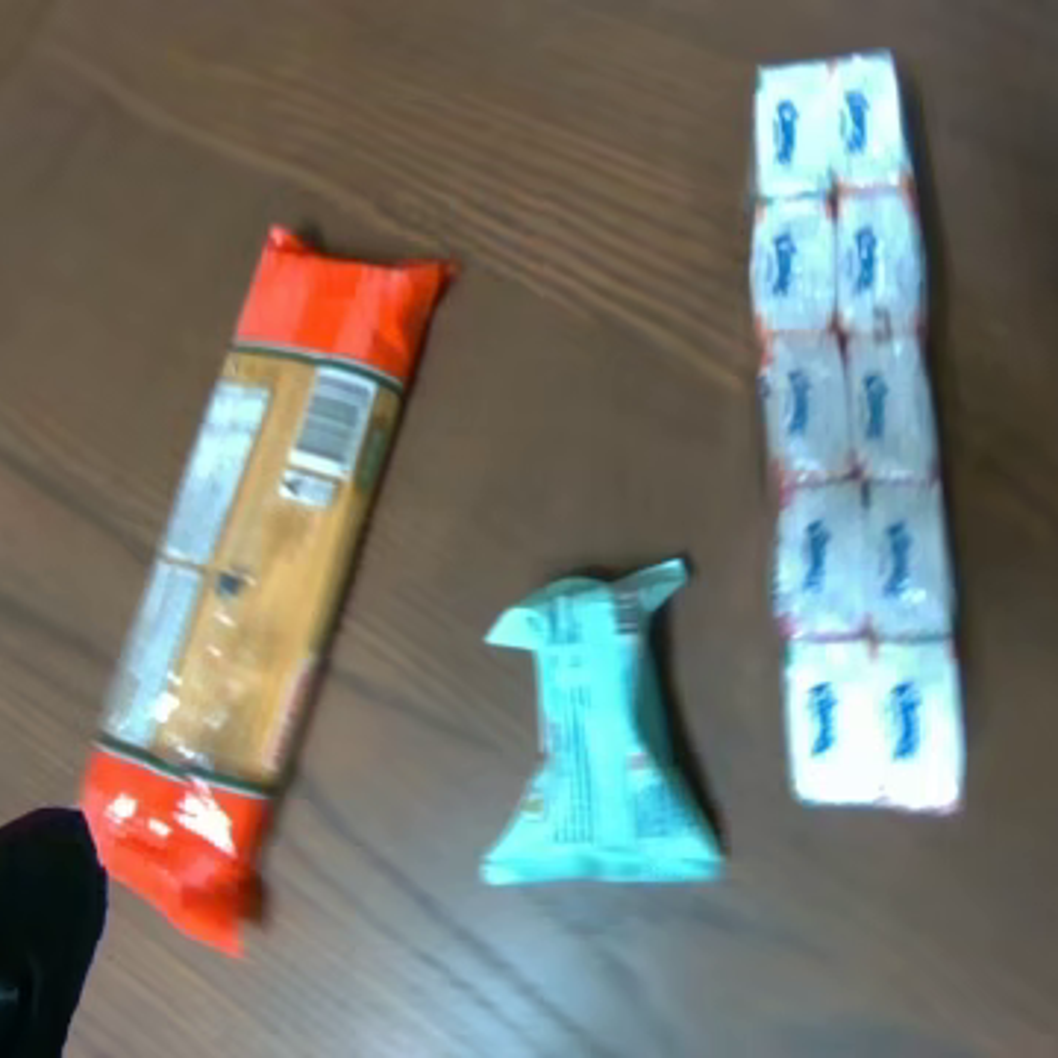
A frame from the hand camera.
If the arm picks up objects in order from the right of the image to the left, which does it grab first, the orange pasta packet at column 213, row 680 or the teal packet at column 606, row 824?
The teal packet
If this photo were rotated 180 degrees, would the orange pasta packet at column 213, row 680 end up left of centre?
No
